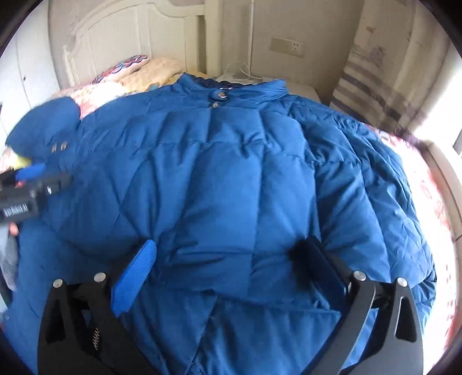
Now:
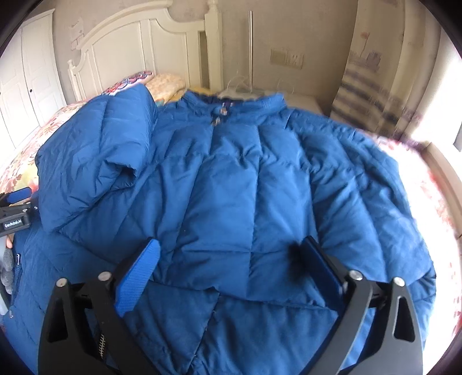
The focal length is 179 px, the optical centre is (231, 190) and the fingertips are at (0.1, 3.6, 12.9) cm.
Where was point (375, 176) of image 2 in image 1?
[382, 172]
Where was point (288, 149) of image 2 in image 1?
[293, 139]
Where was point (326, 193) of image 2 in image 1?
[332, 189]
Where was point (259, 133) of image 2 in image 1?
[262, 119]
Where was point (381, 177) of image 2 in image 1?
[388, 173]
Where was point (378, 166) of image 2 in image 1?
[385, 162]
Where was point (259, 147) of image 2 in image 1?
[262, 134]
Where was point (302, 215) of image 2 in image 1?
[306, 214]
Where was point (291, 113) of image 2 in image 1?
[293, 100]
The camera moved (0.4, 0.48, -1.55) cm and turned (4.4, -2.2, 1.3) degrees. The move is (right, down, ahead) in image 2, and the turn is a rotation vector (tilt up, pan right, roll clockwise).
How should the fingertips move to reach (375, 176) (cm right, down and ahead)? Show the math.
Same point in image 1: (382, 172)
Lens distortion: too large to triangulate
Depth by eye: about 14.8 cm
Right of the camera: about 15.7 cm
Down from the camera: about -1.5 cm
Offset = (right, down, depth) - fingertips = (15.7, -1.5, 14.8) - (0.1, 3.6, 12.9) = (15.6, -5.1, 1.9) cm
Would closing now pinch that exact spot? no
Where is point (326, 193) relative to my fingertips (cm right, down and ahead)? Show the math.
Same point in image 1: (332, 189)
Lens distortion: noticeable, but triangulation still works here
With the camera's turn undone = (332, 189) rotated by (-4.4, 2.2, -1.3) degrees = (342, 200)
Shift in x = 342 - 326 = 16 px
Pixels from centre = 342 - 231 = 111 px
Depth = (focal length * move right - pixels from centre * move ahead) / shift = (179 * 0.4 - 111 * (-1.55)) / 16 = (71.6 - (-172.05)) / 16 = 243.65 / 16 = 15.2 cm
Right of the camera: about 8.9 cm
Down from the camera: about 0.3 cm
Offset = (right, down, depth) - fingertips = (8.9, 0.3, 15.2) - (0.1, 3.6, 12.9) = (8.8, -3.3, 2.3) cm
Would closing now pinch that exact spot? no
